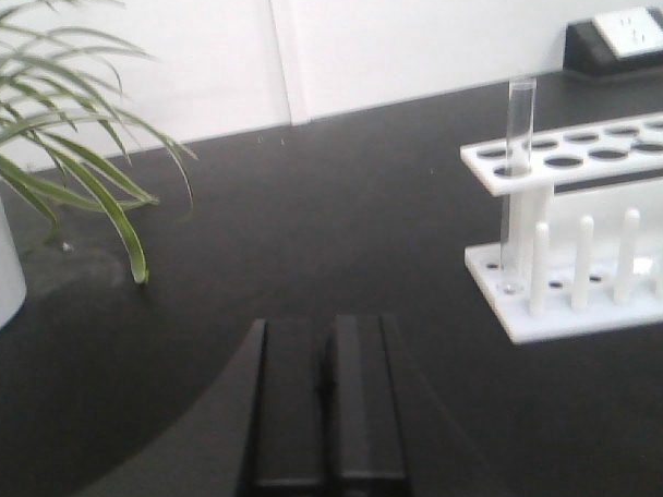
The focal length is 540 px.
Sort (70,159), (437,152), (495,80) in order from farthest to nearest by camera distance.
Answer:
(495,80) > (437,152) > (70,159)

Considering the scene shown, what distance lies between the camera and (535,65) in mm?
849

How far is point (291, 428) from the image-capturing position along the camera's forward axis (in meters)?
0.086

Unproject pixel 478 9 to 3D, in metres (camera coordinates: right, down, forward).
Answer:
(0.215, -0.352, 0.786)

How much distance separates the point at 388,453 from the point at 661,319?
330 millimetres

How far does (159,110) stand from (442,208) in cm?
46.4

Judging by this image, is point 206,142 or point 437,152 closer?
point 437,152

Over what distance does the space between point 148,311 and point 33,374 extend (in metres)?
0.088

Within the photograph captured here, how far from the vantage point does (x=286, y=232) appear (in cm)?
51.1

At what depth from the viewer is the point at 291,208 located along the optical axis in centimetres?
55.2

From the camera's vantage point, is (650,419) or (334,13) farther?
(334,13)

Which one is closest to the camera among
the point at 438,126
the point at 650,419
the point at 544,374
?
the point at 650,419

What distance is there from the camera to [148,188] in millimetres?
652

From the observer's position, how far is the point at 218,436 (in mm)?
77

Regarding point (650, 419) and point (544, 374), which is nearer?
point (650, 419)

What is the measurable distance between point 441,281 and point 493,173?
0.095m

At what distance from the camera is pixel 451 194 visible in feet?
1.756

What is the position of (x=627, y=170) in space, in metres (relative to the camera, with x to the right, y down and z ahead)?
(0.179, -0.047, 0.331)

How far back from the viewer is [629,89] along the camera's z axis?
733mm

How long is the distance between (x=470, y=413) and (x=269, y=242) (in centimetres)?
25.5

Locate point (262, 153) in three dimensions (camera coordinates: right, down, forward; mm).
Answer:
(-92, -126, 705)

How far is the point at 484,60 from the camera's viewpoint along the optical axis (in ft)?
2.715

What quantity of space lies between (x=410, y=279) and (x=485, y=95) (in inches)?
19.05
